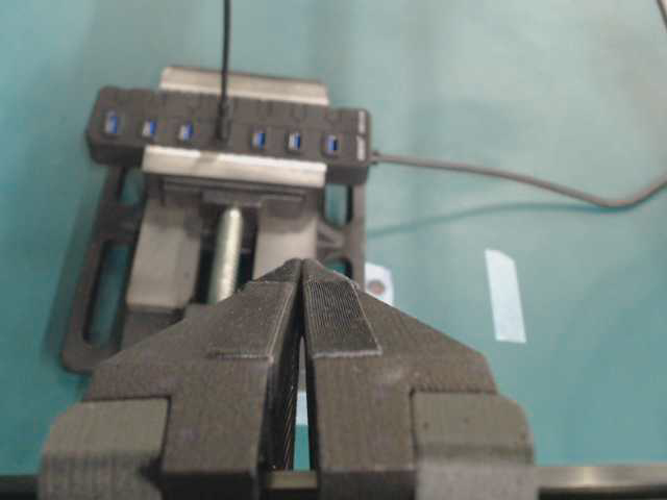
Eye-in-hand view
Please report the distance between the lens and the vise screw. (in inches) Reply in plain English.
The vise screw sits about 13.8 inches away.
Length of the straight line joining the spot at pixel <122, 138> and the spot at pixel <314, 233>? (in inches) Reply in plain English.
About 4.6 inches, straight-line.
